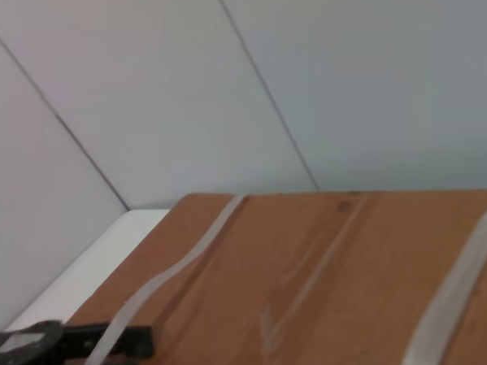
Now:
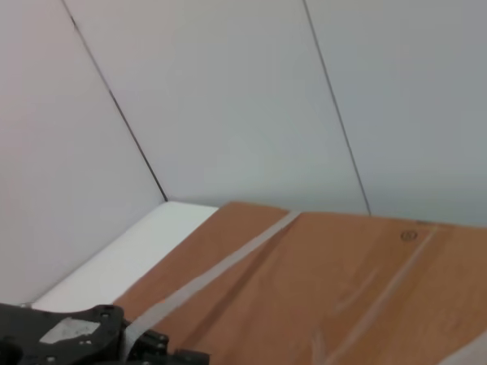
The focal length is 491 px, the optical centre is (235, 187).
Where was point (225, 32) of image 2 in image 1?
[154, 37]
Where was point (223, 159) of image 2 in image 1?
[174, 161]
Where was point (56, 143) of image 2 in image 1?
[5, 168]
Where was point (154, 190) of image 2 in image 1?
[113, 201]
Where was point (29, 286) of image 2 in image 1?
out of view
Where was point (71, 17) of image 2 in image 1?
[1, 40]
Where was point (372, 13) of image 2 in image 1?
[287, 2]
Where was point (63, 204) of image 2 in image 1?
[21, 228]
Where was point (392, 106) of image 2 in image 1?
[320, 88]
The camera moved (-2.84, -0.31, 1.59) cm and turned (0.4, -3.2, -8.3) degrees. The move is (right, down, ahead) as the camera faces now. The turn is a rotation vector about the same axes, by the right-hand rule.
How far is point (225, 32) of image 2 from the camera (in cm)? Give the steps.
Same point in image 1: (154, 37)
Lens distortion: small
Corrected for the turn = (154, 37) rotated by (-0.4, 3.2, 8.3) degrees = (204, 34)
Shift in x = 204 - 225 = -21 px
Pixels from centre = 204 - 235 = -31 px
Depth = (focal length × move right - pixels from centre × move ahead) / shift = (491 × (-2.84) - (-31) × 1.59) / (-21) = (-1394.44 - (-49.29)) / (-21) = -1345.15 / (-21) = 64.1 cm
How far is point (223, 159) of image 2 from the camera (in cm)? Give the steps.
Same point in image 1: (174, 161)
Lens distortion: small
Corrected for the turn = (174, 161) rotated by (-0.4, 3.2, 8.3) degrees = (206, 158)
Shift in x = 206 - 223 = -17 px
Pixels from centre = 206 - 235 = -29 px
Depth = (focal length × move right - pixels from centre × move ahead) / shift = (491 × (-2.84) - (-29) × 1.59) / (-17) = (-1394.44 - (-46.11)) / (-17) = -1348.33 / (-17) = 79.3 cm
